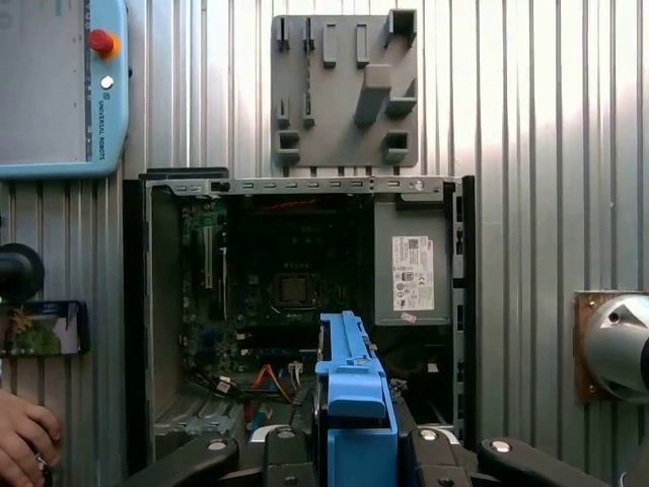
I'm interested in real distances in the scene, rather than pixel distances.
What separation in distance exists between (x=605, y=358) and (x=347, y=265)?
36.9 cm

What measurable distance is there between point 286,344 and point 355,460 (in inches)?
17.35

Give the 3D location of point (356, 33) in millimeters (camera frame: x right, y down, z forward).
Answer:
(45, -304, 565)

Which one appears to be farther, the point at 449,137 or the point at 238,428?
the point at 449,137

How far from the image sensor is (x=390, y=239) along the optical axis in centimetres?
42.2

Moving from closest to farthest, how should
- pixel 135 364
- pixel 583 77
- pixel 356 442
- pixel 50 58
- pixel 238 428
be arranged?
pixel 356 442 < pixel 135 364 < pixel 238 428 < pixel 50 58 < pixel 583 77

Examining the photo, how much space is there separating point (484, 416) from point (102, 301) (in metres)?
0.58

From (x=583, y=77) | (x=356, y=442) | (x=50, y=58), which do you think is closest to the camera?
(x=356, y=442)

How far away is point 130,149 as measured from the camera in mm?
576

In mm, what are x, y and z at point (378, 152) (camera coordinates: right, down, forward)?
(77, -136, 572)

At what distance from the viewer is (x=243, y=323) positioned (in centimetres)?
55.9

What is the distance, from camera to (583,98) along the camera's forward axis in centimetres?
58.0

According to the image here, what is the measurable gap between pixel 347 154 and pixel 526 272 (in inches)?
12.24

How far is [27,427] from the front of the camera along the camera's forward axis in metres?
0.54

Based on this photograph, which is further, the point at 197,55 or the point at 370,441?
the point at 197,55

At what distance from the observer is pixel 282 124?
559 mm

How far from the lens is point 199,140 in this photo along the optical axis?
577 mm

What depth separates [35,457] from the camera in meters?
0.55

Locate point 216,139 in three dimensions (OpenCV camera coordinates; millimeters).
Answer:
(-156, -157, 577)

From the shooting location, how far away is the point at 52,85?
544 millimetres

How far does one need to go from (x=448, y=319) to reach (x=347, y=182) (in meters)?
0.18

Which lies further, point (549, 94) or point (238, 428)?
point (549, 94)

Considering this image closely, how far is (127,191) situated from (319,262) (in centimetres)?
26.0
